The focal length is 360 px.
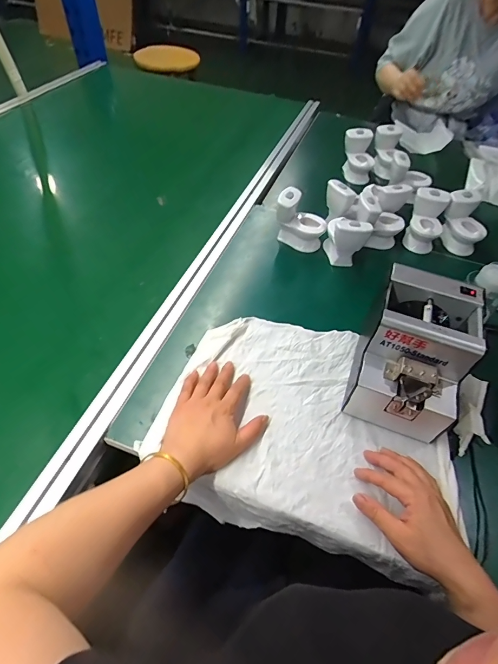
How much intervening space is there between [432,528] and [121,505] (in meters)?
0.32

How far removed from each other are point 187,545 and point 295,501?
0.560 ft

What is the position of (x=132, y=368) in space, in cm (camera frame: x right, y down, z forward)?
(-17.4, 5.5, 54.5)

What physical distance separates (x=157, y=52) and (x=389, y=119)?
3.212ft

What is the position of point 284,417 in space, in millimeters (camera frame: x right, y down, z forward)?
(50, 120, 510)

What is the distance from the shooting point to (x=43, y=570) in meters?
0.28

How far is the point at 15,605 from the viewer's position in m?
0.24

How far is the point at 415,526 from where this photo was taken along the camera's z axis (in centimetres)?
39.5

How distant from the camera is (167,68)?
1.54 meters

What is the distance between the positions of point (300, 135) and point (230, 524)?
39.66 inches

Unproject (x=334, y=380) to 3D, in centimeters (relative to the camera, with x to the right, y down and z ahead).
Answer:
(12.9, 7.3, 55.0)

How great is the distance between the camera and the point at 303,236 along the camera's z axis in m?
0.71

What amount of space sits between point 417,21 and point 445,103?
0.32 metres

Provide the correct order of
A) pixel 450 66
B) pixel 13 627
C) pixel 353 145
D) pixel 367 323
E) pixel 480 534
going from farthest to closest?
1. pixel 450 66
2. pixel 353 145
3. pixel 367 323
4. pixel 480 534
5. pixel 13 627

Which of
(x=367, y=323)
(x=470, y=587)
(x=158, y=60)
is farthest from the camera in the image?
(x=158, y=60)

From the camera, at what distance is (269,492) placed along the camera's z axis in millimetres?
453

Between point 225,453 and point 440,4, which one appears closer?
point 225,453

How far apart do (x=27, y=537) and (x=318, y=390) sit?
385 millimetres

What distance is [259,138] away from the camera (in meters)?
1.32

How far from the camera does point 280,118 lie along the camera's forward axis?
4.089 feet

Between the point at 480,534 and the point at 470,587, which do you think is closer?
the point at 470,587

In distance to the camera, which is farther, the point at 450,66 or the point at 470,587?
the point at 450,66

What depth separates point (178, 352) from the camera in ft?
1.86
